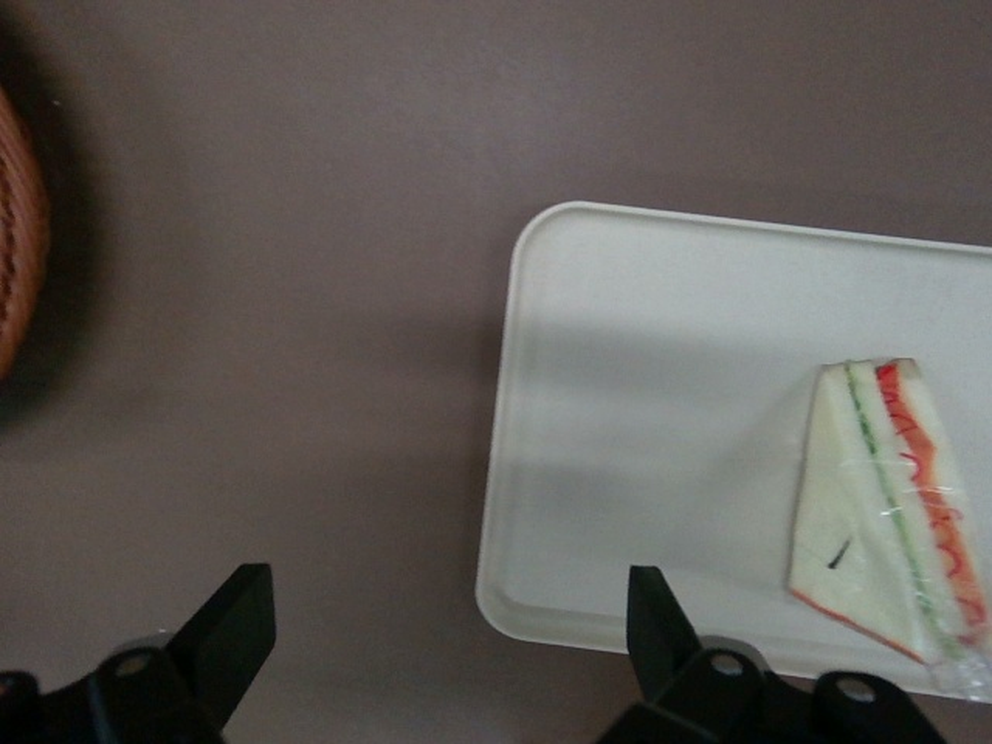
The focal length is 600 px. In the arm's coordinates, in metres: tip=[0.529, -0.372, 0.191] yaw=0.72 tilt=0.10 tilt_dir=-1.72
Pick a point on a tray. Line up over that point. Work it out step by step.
Tray: at (670, 337)
Spot straight below the gripper: (502, 396)
Error right in the picture ≈ 0.093 m
Error up in the picture ≈ 0.034 m
Picture right, in the arm's axes = (cos(yaw), sin(yaw)) = (cos(0.72), sin(0.72)) = (0.752, 0.659)
Picture up, in the arm's axes = (-sin(yaw), cos(yaw)) = (-0.659, 0.752)
Move = error right × picture right + error up × picture up = 0.093 × (0.752, 0.659) + 0.034 × (-0.659, 0.752) = (0.048, 0.087) m
New position = tip + move = (0.529, -0.372) + (0.048, 0.087) = (0.577, -0.285) m
Length of the move = √(0.048² + 0.087²) = 0.099 m
Lined up to begin with (within 0.02 m)? 0.099 ≥ 0.02, so no
